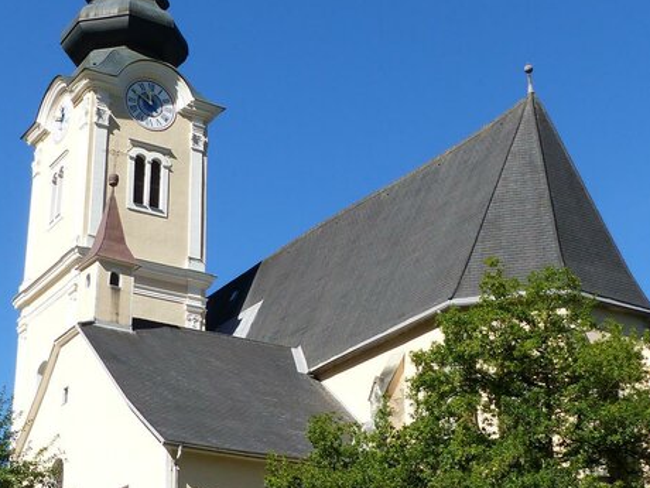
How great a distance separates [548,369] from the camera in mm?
22392

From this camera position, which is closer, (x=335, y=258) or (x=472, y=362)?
(x=472, y=362)

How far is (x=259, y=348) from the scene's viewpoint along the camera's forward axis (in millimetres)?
34609

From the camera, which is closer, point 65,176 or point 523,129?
point 523,129

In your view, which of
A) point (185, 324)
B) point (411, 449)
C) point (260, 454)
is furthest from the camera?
point (185, 324)

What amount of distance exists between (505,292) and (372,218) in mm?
15256

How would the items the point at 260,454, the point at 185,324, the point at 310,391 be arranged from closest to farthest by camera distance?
the point at 260,454
the point at 310,391
the point at 185,324

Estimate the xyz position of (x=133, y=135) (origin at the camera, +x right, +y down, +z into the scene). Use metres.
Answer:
(-6.26, -3.56, 42.74)

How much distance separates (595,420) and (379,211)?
1736cm

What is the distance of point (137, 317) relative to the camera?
40.0 metres

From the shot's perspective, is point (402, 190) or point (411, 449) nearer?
point (411, 449)

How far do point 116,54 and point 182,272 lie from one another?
7.68 metres

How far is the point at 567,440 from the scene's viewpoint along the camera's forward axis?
2170 centimetres

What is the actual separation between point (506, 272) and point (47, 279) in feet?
60.4

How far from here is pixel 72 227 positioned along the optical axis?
4167 centimetres

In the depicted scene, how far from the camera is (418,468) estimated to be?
2210 cm

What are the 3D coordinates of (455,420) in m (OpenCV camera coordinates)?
(2.25, 3.04, 22.23)

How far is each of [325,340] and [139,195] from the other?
10967 millimetres

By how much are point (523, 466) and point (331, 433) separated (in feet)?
13.0

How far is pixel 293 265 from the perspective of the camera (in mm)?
41363

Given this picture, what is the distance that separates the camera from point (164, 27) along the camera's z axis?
44.1 meters

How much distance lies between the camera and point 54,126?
146ft

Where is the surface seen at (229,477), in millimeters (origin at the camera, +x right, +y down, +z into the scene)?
(-1954, 4783, 26634)
